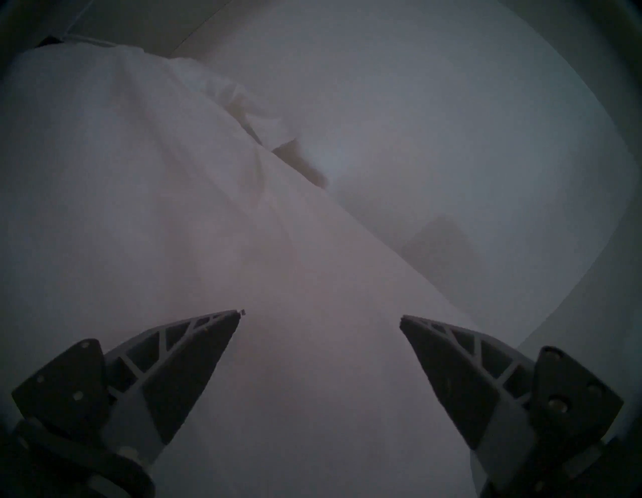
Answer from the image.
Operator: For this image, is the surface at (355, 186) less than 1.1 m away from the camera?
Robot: Yes
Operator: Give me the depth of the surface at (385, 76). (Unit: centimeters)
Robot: 42.3 cm
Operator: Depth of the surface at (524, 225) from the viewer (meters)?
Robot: 0.391 m
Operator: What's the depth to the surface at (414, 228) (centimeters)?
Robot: 42.3 cm
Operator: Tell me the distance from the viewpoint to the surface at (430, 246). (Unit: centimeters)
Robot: 42.0 cm
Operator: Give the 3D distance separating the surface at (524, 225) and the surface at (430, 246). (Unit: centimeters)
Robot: 17.7 cm
